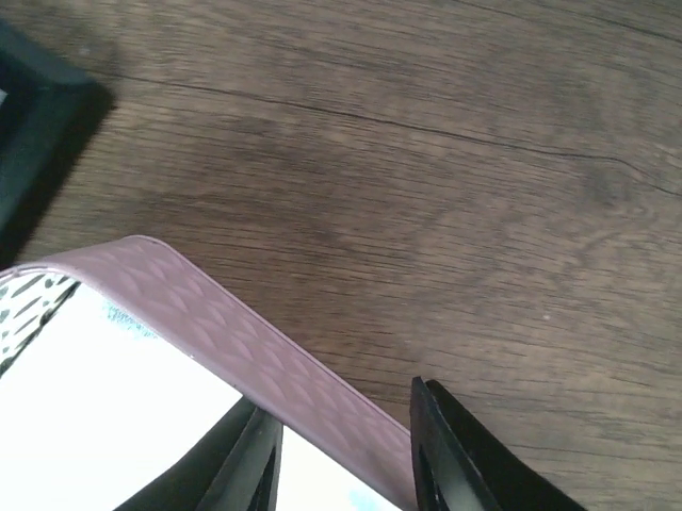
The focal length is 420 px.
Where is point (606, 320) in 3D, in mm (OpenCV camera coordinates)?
(92, 23, 141)

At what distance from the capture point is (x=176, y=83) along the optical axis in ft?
0.38

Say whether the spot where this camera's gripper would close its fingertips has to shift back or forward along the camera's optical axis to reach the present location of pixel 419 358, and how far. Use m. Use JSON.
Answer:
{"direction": "forward", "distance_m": 0.039}

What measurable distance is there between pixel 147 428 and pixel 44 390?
0.101ft

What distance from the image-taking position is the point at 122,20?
112 mm

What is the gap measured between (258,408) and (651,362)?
143mm

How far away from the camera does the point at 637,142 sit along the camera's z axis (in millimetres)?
136

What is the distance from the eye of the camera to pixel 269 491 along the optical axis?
0.08 m

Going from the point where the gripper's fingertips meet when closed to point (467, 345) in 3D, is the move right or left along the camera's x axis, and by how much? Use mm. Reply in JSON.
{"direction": "right", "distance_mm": 40}

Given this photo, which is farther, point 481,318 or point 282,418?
point 481,318

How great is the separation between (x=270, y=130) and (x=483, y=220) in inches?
2.81

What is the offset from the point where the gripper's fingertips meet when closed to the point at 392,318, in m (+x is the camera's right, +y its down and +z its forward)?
(0.015, -0.014, 0.036)

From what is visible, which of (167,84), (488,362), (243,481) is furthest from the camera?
(488,362)

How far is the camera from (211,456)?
0.201 feet

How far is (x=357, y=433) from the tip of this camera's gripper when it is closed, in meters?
0.01

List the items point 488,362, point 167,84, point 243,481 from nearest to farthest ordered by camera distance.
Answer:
point 243,481, point 167,84, point 488,362

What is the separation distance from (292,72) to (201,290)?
0.219 ft

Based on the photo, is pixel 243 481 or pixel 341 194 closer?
pixel 243 481

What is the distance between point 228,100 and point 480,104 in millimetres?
76

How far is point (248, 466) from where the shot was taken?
0.222 ft

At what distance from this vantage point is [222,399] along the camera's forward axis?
125 millimetres

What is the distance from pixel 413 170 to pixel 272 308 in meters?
0.06

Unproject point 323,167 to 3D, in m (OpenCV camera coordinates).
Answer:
(-0.005, -0.026, 0.124)

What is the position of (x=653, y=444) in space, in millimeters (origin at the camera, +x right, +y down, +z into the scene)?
(114, 69, 149)

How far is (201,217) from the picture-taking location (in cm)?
12.1

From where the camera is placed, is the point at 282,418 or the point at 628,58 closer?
the point at 282,418

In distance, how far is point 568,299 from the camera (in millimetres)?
139
